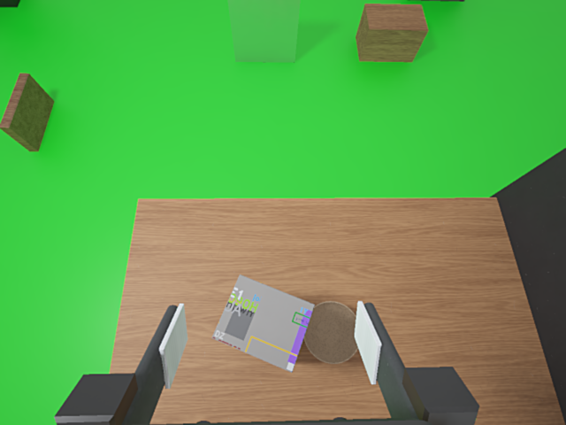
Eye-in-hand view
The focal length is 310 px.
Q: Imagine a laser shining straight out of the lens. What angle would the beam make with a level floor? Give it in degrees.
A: 68 degrees
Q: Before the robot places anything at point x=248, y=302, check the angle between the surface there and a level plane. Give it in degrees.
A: 0 degrees
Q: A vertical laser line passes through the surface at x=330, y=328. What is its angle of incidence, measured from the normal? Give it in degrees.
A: 0 degrees
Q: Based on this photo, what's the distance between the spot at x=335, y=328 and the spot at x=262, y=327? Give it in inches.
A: 10 inches
